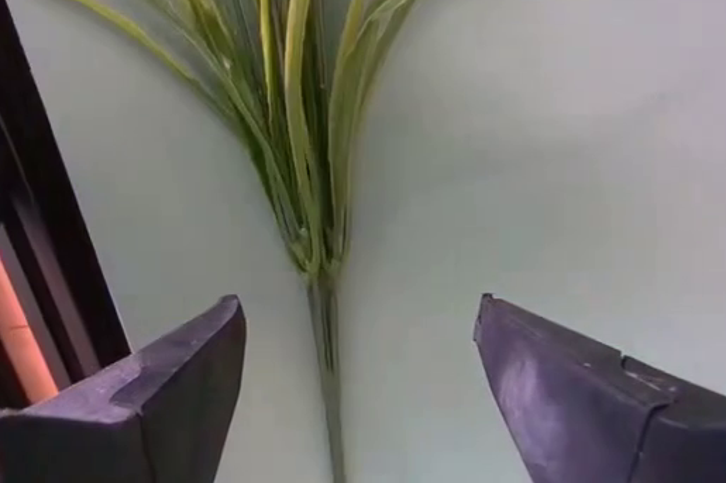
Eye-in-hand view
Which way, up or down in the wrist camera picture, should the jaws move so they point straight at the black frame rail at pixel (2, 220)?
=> Up
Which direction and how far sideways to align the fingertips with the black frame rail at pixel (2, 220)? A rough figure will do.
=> Left: 111mm
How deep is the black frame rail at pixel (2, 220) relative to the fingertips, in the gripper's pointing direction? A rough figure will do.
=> 38mm
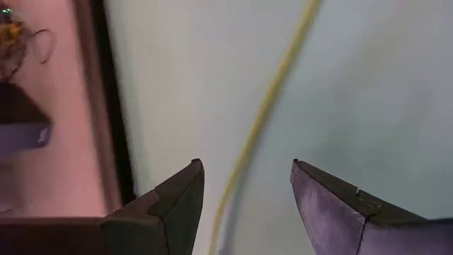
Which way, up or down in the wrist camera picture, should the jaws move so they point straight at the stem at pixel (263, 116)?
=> Up
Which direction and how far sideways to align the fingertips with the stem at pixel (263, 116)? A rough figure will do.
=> Right: 9mm
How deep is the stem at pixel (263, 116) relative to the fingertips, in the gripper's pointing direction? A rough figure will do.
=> 21mm
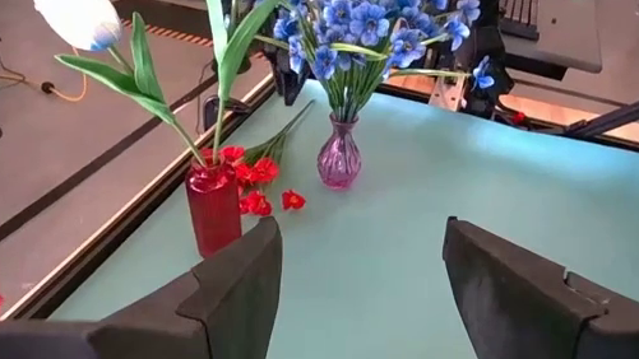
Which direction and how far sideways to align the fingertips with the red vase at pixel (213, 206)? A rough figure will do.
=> Left: 129mm
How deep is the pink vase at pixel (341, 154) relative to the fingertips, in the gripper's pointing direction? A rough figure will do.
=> 423mm
